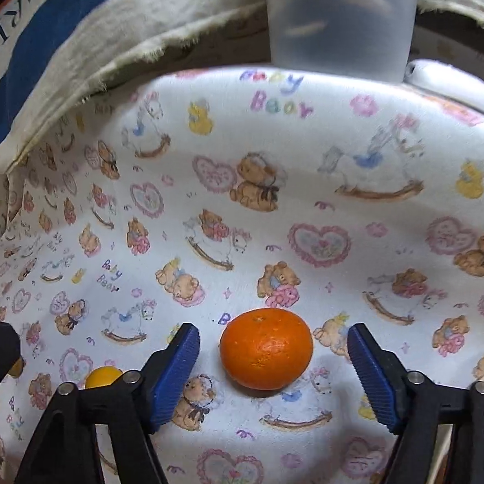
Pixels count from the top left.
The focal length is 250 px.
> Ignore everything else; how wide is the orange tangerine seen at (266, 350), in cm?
4.9 cm
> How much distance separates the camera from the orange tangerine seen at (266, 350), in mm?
115 mm
